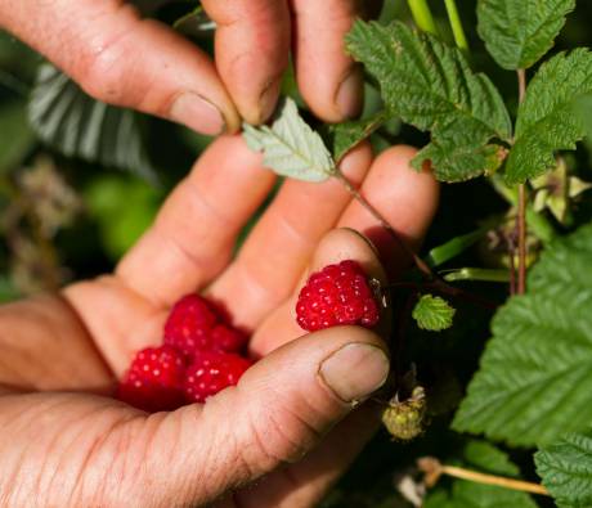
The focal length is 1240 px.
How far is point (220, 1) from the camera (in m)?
0.328
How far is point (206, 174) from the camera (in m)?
0.410
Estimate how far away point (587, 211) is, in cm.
35.7
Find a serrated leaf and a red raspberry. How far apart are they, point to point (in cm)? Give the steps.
Serrated leaf: at (435, 97), depth ~ 32.2 cm
Red raspberry: at (336, 299), depth ~ 30.1 cm
Offset in the image plane ~ 5.8 cm
Depth offset = 32.2 - 30.1 = 2.1 cm
Distance = sqrt(offset in the image plane**2 + depth offset**2) = sqrt(5.8**2 + 2.1**2) = 6.2 cm
